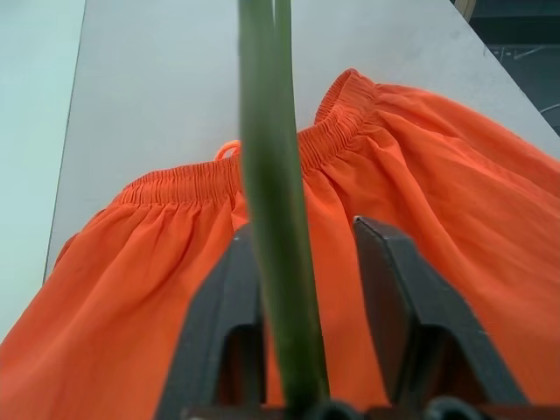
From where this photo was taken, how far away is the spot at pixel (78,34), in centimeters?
I'd say 42.4 cm.
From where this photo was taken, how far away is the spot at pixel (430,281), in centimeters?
I'd say 6.9 cm.
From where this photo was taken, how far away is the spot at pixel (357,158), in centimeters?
I'd say 23.0 cm.
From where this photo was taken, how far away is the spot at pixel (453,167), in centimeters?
I'd say 21.4 cm.
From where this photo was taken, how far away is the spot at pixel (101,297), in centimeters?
I'd say 19.0 cm.
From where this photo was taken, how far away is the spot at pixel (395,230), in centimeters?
I'd say 8.4 cm.
